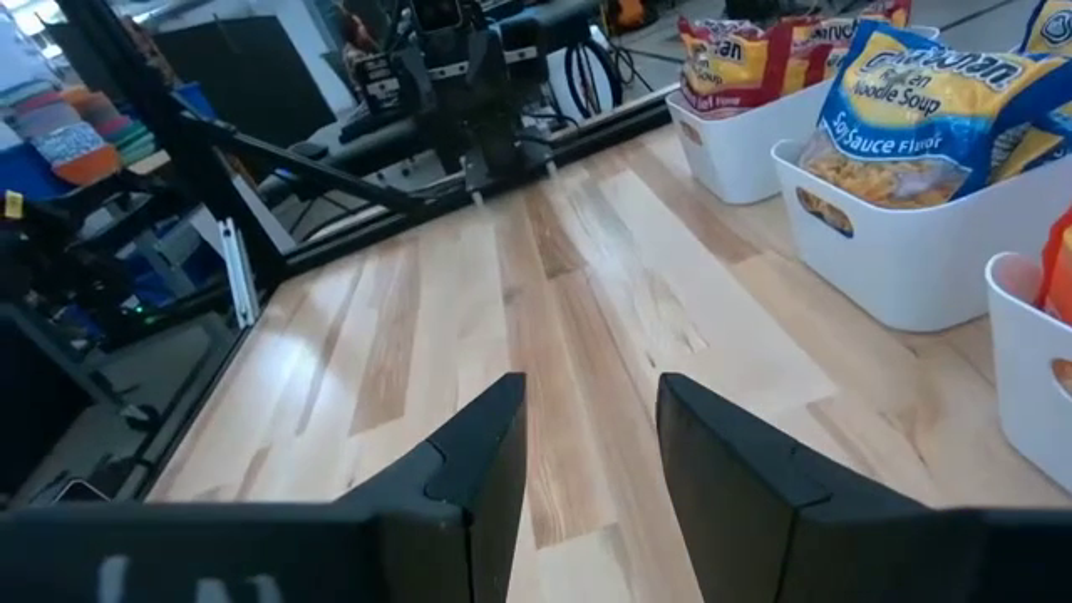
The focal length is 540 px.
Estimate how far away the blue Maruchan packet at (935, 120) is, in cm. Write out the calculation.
Physical size ≈ 7.7 cm
Edges: (920, 206), (949, 48)
Size in the image = √((949 − 920)² + (206 − 48)²) = 161 px
Depth = focal length × physical size ÷ size in the image = 540 × 7.7 ÷ 161 = 25.8 cm
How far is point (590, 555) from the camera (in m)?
0.251
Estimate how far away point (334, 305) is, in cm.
57.5
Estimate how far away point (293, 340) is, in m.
0.543
